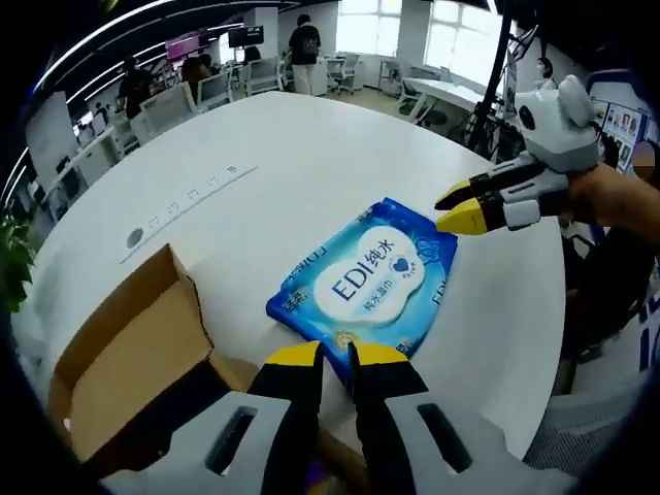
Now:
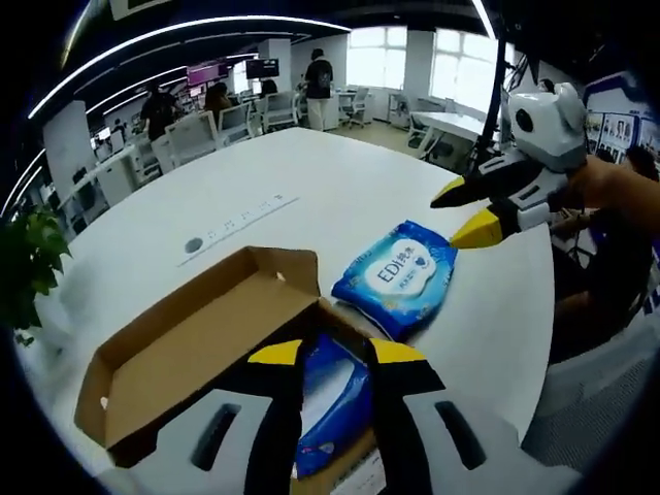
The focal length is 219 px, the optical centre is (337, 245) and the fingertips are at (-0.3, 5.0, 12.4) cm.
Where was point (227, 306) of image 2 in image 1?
[151, 322]
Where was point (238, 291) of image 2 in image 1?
[161, 304]
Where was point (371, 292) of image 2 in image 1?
[320, 317]
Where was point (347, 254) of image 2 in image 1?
[300, 246]
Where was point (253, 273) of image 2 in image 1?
[174, 283]
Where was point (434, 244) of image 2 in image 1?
[423, 236]
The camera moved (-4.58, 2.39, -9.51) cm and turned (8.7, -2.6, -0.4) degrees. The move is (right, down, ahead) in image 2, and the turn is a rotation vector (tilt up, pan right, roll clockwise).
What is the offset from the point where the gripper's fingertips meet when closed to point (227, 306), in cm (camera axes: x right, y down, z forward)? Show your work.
In image 1: (151, 322)
Lens distortion: too large to triangulate
Depth ≈ 22.0 cm
Right of the camera ≈ -12.6 cm
Down from the camera ≈ 7.0 cm
Offset = (right, down, depth) - fingertips = (-12.6, 7.0, 22.0) - (-0.3, 5.0, 12.4) = (-12.3, 2.0, 9.6) cm
Would the fingertips close on that exact spot? no
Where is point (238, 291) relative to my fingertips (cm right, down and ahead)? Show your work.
In image 1: (161, 304)
Lens distortion: too large to triangulate
Depth ≈ 25.0 cm
Right of the camera ≈ -12.4 cm
Down from the camera ≈ 5.8 cm
Offset = (right, down, depth) - fingertips = (-12.4, 5.8, 25.0) - (-0.3, 5.0, 12.4) = (-12.1, 0.8, 12.6) cm
Would the fingertips close on that exact spot? no
